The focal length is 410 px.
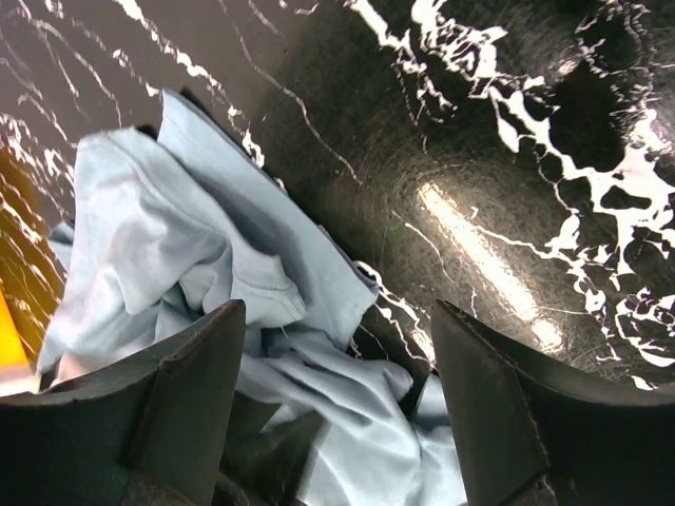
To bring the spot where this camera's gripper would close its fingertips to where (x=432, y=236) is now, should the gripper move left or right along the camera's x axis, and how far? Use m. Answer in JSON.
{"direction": "right", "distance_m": 0.051}

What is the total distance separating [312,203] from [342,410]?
0.423 ft

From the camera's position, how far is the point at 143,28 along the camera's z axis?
0.259 metres

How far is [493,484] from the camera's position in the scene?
9.1 centimetres

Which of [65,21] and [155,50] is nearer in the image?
[155,50]

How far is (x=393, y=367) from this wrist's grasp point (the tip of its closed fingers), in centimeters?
12.8

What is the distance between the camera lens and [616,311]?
191 millimetres

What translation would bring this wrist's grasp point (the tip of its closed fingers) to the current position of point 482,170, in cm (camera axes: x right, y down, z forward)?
(6.8, -6.1, 4.5)

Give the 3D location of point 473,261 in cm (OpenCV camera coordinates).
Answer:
(6.9, 0.2, 21.6)

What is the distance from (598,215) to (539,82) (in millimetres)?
63

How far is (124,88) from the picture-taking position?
288 millimetres

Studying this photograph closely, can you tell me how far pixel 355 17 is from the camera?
194 millimetres

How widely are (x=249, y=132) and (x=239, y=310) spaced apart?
14.5 centimetres

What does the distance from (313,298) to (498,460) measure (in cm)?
20.2

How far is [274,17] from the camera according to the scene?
21.3cm

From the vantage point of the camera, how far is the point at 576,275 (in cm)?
19.4

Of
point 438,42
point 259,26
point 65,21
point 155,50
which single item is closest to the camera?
point 438,42

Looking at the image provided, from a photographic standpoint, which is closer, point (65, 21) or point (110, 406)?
point (110, 406)

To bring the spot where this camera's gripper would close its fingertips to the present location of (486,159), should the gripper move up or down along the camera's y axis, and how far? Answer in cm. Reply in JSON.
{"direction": "up", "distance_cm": 6.5}

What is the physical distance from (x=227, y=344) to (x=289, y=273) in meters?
0.157

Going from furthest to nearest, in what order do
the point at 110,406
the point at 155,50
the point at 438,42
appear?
the point at 155,50 → the point at 438,42 → the point at 110,406

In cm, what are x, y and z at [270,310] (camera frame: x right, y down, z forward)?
(-4.7, 3.5, 27.4)

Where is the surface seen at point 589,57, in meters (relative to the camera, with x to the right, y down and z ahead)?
(0.096, -0.078, 0.158)

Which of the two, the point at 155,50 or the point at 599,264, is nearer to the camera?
the point at 599,264

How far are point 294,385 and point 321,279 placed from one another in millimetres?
69

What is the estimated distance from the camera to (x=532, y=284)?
0.206 m

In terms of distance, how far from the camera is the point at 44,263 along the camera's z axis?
466 mm
